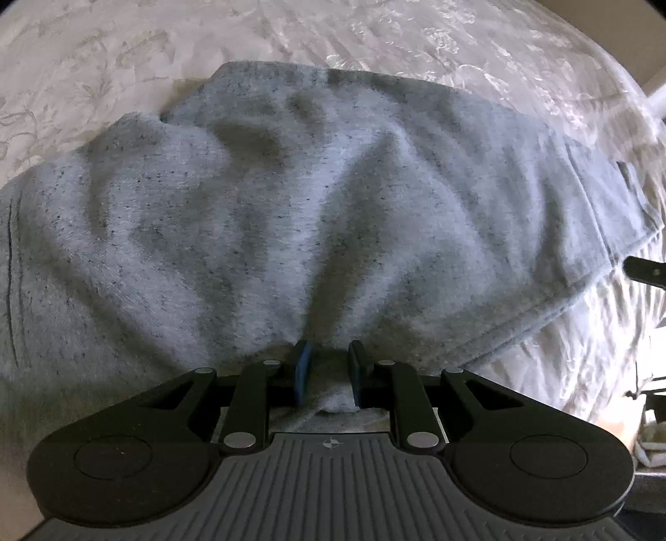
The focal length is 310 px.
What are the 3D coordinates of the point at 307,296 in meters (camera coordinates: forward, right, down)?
(0.146, -0.010, 0.006)

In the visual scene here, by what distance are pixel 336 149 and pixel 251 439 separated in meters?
0.149

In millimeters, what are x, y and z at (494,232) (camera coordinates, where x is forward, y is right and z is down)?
(181, 108, -34)

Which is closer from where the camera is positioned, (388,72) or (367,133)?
(367,133)

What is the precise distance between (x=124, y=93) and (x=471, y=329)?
0.283 m

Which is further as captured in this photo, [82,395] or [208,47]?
[208,47]

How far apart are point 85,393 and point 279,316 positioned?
0.359 feet

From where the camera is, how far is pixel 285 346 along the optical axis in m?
0.138

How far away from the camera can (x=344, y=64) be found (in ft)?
0.707

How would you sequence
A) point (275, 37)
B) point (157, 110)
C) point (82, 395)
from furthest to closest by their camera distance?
point (275, 37) > point (157, 110) > point (82, 395)

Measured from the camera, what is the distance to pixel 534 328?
0.175 metres

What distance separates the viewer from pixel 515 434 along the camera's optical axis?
5.6 cm

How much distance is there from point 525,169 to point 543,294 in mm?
106

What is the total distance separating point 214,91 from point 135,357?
0.166 m

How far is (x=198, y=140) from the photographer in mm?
151

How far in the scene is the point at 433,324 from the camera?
0.156 m

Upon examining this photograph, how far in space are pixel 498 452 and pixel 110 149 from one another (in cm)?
21.8

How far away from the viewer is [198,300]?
133mm

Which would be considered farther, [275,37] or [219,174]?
[275,37]

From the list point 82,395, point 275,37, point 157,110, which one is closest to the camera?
point 82,395

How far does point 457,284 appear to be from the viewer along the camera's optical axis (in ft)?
0.539

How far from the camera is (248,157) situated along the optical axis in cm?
15.1

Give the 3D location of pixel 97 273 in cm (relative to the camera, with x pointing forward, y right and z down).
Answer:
(12.2, -11.4, -0.5)
